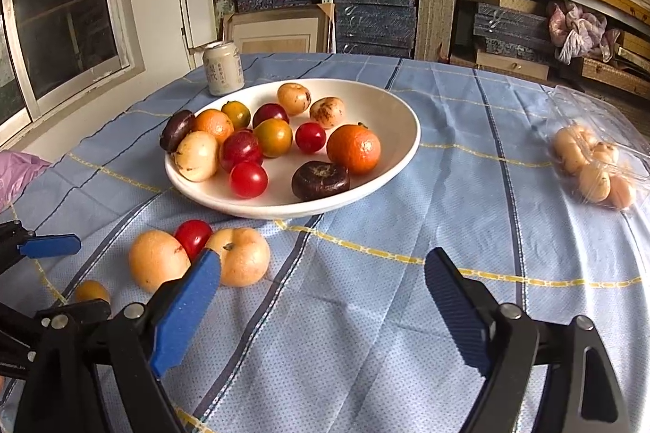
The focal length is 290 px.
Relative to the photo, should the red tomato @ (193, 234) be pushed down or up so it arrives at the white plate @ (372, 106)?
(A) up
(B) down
(A) up
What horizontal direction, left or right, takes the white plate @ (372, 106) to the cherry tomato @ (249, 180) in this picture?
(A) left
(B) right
(A) left
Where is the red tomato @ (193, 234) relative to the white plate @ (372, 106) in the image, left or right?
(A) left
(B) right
(A) left
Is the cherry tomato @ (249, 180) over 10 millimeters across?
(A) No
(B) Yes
(B) Yes
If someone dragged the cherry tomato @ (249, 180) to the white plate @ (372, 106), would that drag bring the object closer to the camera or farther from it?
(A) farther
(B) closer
(A) farther
